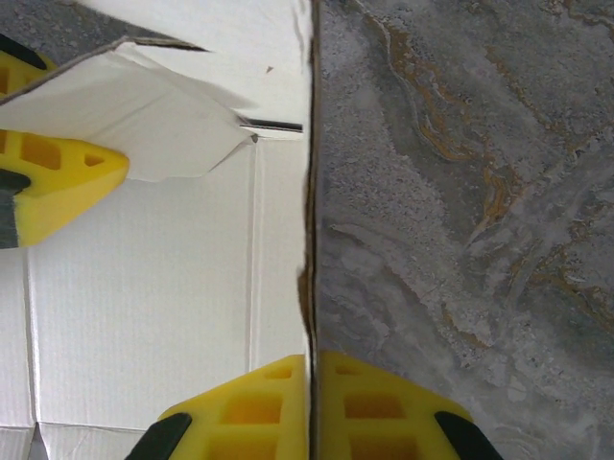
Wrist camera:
whether the spot at x=579, y=49 is farther from the viewer than the spot at x=17, y=398
Answer in JSON.
Answer: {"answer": false}
Taking 15 cm as the threshold, is the spot at x=341, y=299 beyond it from the camera? Answer in JSON.
Answer: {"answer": true}
Between the spot at x=37, y=439 and the spot at x=523, y=165, which is at greater depth? Answer in JSON.
Answer: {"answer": "spot at x=37, y=439"}
Tell me how far into the scene the spot at x=244, y=95 sits, measured from the camera. Measure in cm. A rough figure will do. Answer in JSON.
Answer: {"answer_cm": 13}
Now find how far the spot at x=340, y=402 is from the spot at x=523, y=165. Measure in cm. A rough figure will do. Answer in JSON.
Answer: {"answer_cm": 19}
Checking: how far is the spot at x=37, y=439 from the spot at x=341, y=299? Measure in cm. A rough figure will do. Answer in JSON.
Answer: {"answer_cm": 22}
